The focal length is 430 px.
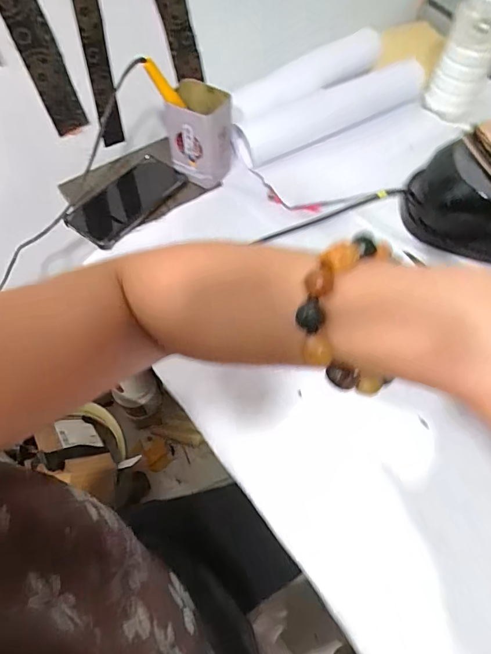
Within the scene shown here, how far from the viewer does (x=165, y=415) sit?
46.53 inches

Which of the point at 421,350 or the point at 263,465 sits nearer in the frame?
the point at 421,350

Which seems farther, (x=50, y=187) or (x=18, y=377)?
(x=50, y=187)

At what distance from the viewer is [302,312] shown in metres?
0.19

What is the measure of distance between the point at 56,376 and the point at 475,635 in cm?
40.5

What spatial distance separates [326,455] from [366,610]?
0.14 metres

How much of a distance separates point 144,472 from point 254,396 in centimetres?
77.0

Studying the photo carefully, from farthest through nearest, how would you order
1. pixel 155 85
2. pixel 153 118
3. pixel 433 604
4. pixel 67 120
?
pixel 153 118 → pixel 67 120 → pixel 155 85 → pixel 433 604

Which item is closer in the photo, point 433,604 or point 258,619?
point 433,604

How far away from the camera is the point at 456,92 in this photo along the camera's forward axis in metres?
0.66

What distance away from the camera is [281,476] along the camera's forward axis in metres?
0.46

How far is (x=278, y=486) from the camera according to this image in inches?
17.97

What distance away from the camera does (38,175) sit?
0.59 m

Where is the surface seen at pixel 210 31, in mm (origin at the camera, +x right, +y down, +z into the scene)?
(-49, -413, 598)

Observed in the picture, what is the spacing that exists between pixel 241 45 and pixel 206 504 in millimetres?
691

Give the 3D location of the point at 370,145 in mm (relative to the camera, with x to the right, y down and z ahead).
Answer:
(197, -287, 675)

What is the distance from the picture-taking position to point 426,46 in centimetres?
75.3

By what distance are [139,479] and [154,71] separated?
3.090 ft

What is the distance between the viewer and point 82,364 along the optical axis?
0.27 m

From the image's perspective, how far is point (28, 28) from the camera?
1.572 feet

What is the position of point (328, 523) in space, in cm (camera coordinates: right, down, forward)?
(8.6, 20.2, 44.1)

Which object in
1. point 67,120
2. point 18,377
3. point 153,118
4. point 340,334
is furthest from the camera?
point 153,118

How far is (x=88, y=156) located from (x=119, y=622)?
545 mm
